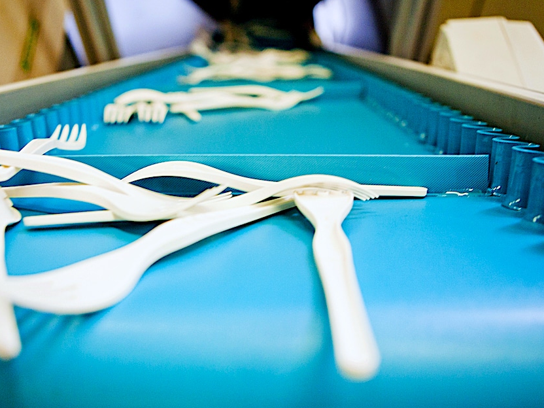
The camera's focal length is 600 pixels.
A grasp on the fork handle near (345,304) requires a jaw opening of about 0.013 m.
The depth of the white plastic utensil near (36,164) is 0.317 m.
